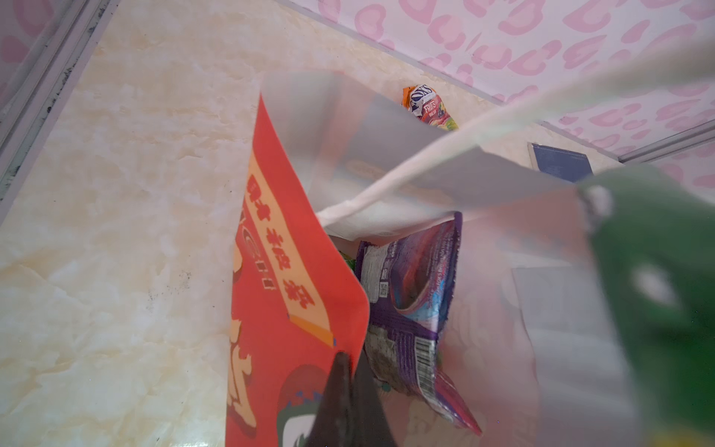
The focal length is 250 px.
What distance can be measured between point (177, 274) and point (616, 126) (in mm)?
947

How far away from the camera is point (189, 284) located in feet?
0.927

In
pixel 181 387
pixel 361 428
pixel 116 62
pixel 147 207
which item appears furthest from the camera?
pixel 116 62

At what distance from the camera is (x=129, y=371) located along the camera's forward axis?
9.79 inches

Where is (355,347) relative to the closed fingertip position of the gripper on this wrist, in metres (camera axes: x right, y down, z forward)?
(0.002, -0.021, -0.031)

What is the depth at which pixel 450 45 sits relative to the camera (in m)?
0.484

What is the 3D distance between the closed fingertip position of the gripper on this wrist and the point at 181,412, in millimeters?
268

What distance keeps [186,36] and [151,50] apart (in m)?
0.049

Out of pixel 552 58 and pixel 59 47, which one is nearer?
pixel 59 47

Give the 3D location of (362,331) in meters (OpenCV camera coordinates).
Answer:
(0.003, 0.025, 0.062)

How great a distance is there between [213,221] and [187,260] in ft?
0.164

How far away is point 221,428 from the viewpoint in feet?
0.859

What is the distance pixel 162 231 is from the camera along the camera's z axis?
286mm

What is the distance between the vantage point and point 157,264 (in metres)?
0.277

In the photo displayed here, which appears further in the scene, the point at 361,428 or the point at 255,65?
the point at 255,65

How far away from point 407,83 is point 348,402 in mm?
505

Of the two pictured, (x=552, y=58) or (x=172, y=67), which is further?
(x=552, y=58)

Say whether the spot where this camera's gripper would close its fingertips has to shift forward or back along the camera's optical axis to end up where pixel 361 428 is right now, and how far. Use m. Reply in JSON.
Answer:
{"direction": "back", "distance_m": 0.033}

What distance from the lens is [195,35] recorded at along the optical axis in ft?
1.166

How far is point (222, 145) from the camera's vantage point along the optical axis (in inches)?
13.03

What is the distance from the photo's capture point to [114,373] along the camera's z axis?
24.5cm

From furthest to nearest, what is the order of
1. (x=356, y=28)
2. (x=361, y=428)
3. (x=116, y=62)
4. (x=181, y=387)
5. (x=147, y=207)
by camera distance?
(x=356, y=28), (x=116, y=62), (x=147, y=207), (x=181, y=387), (x=361, y=428)

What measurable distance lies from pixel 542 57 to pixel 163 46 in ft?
2.118

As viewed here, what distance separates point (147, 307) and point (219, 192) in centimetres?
13.9

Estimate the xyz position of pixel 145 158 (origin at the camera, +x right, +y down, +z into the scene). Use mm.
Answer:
(-243, -72, 298)

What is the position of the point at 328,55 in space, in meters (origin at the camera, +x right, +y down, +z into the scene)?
(-0.036, -0.265, 0.424)

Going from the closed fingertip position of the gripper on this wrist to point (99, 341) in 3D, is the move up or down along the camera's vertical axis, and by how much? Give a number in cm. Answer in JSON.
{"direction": "down", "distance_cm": 5.9}
